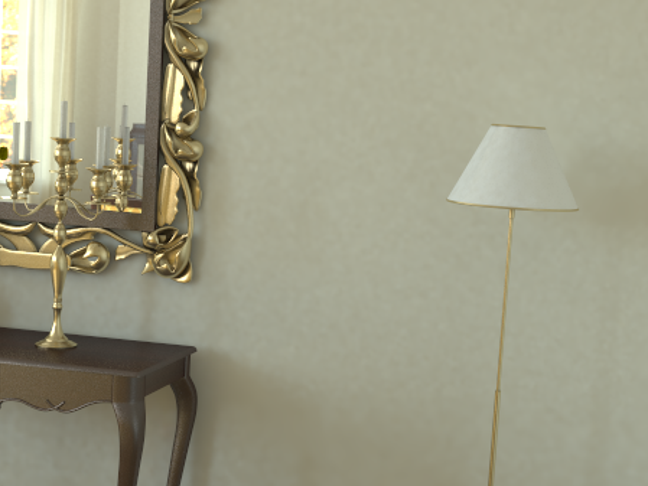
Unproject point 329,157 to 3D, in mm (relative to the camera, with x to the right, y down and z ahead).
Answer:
(21, -270, 4089)

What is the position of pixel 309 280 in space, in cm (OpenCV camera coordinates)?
(-4, 12, 414)

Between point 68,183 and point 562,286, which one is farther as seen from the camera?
point 68,183

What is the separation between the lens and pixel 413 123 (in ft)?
13.2

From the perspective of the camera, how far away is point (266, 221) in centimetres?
416

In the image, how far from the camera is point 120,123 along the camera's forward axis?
13.8 ft

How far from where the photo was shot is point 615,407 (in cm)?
392

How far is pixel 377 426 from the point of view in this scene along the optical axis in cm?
412

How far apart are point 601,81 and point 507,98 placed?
0.29m

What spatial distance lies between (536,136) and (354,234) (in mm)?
781

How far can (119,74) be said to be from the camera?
13.7ft

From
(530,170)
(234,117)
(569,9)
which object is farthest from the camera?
(234,117)

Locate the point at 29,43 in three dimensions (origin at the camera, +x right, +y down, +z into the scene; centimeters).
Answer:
(-94, -64, 426)

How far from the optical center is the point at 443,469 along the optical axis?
13.4 feet

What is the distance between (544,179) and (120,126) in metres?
1.45

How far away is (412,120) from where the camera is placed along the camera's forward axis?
13.2 ft

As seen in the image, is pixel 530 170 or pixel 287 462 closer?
pixel 530 170

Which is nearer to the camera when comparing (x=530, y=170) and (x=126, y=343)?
(x=530, y=170)

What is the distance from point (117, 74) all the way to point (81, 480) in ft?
4.49

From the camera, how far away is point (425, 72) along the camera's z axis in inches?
157

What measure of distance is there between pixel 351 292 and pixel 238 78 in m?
0.77

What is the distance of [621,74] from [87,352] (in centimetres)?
184

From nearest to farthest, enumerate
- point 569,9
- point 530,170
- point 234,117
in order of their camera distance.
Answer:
point 530,170
point 569,9
point 234,117
